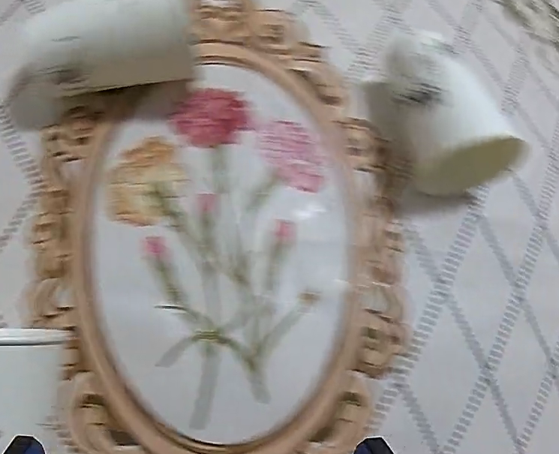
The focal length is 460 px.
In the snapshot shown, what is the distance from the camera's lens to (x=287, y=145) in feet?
0.921

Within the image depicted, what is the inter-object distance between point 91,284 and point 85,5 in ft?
0.504

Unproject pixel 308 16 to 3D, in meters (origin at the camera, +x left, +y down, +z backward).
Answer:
(-0.026, -0.157, -0.319)

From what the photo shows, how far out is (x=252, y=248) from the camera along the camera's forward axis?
10.09 inches

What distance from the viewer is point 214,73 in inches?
11.24

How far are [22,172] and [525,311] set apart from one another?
33.9 cm

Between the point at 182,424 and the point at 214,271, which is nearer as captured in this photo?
the point at 182,424

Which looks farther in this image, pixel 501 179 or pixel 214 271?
pixel 501 179

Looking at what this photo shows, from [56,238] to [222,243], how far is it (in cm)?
9.2

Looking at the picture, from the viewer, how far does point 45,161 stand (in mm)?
244

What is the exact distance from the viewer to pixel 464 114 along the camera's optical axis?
0.242m

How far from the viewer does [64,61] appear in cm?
21.7

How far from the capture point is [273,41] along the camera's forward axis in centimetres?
30.4

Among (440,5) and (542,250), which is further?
(440,5)

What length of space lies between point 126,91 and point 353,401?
227 millimetres

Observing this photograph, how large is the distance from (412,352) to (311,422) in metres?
0.074

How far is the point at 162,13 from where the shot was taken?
0.216 metres

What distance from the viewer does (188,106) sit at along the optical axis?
274 millimetres

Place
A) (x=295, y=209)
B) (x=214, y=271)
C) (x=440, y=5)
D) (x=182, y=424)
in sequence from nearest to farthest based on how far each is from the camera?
(x=182, y=424) < (x=214, y=271) < (x=295, y=209) < (x=440, y=5)

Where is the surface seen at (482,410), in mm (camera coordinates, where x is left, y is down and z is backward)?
(-137, 110, -263)

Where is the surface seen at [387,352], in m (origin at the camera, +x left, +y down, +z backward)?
(-0.064, 0.070, -0.258)

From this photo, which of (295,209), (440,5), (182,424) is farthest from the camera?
(440,5)

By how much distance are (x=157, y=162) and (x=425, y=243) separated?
0.557 ft
